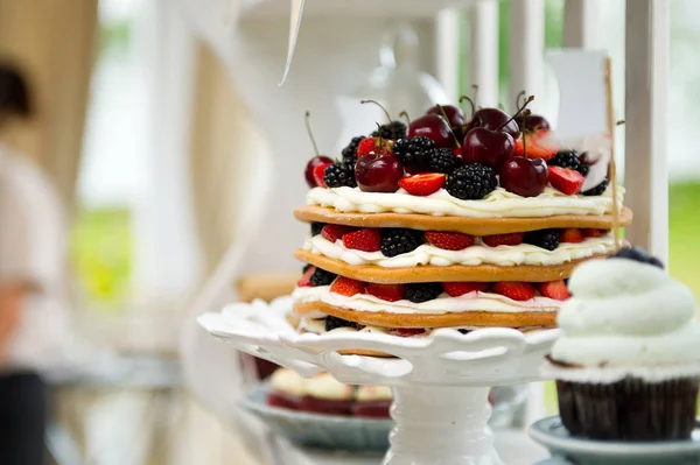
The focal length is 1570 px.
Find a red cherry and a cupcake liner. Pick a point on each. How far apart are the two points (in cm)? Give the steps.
Red cherry: pixel (524, 176), depth ≈ 76.5 cm
Cupcake liner: pixel (629, 409), depth ≈ 64.9 cm
Offset across the image ≈ 10.5 cm
Depth offset = 76.5 - 64.9 = 11.6 cm
Total distance = sqrt(offset across the image^2 + depth offset^2) = sqrt(10.5^2 + 11.6^2) = 15.6 cm
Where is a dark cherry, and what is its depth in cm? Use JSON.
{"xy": [487, 147], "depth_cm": 77.4}
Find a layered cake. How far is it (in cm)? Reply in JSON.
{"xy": [448, 227], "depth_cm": 76.9}
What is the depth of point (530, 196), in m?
0.77
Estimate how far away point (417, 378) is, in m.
0.74
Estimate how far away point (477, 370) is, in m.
0.72
